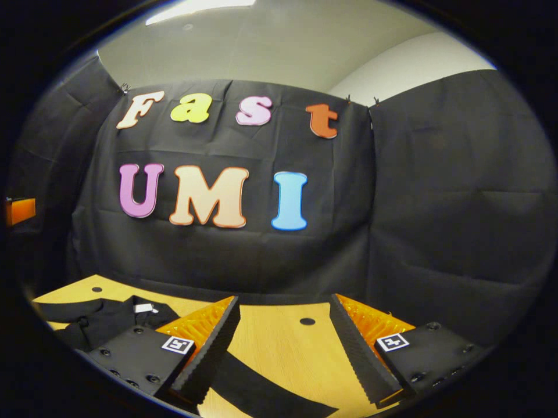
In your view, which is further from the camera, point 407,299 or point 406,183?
point 406,183

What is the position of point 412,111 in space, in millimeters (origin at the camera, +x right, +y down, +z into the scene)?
(755, -671, 768)

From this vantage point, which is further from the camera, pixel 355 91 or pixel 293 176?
pixel 355 91

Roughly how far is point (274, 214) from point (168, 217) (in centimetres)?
49.5

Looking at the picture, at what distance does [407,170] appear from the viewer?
78.5cm

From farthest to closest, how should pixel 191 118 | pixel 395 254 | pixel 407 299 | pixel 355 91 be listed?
1. pixel 355 91
2. pixel 191 118
3. pixel 395 254
4. pixel 407 299

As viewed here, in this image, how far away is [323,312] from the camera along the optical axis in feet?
1.991

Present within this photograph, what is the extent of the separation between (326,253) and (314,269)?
0.107 meters

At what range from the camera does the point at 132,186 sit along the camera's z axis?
0.759 m

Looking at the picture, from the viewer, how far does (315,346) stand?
0.379 meters

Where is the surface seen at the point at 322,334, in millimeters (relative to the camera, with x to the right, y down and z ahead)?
(133, 421, 447)

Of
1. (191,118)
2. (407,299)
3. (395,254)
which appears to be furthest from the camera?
(191,118)

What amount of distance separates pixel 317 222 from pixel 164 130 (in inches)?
38.30

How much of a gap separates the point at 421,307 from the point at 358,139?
106.5 cm

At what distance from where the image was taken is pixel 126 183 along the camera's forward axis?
751 mm

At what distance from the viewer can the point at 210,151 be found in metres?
0.854

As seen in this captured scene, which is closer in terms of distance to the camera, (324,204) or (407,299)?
(407,299)

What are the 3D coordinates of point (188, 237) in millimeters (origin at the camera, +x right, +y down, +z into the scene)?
(-409, 138, 791)

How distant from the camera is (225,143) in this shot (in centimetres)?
87.5

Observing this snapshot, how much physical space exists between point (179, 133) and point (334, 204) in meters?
0.895

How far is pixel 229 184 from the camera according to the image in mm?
841

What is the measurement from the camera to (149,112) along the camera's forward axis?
79.7cm

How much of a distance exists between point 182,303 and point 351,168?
1072 mm
